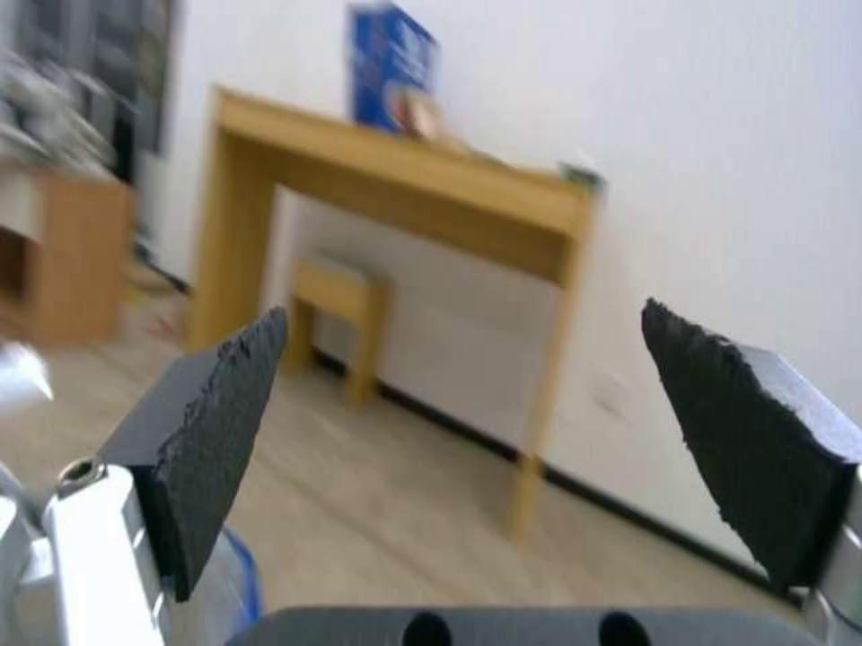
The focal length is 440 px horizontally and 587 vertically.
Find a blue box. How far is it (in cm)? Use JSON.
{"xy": [391, 68], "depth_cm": 144.9}
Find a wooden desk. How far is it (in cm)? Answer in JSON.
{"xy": [404, 178], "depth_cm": 137.0}
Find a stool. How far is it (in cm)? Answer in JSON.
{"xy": [342, 310], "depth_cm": 173.1}
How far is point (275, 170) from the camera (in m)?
1.94
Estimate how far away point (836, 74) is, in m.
1.32
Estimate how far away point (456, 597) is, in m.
1.04
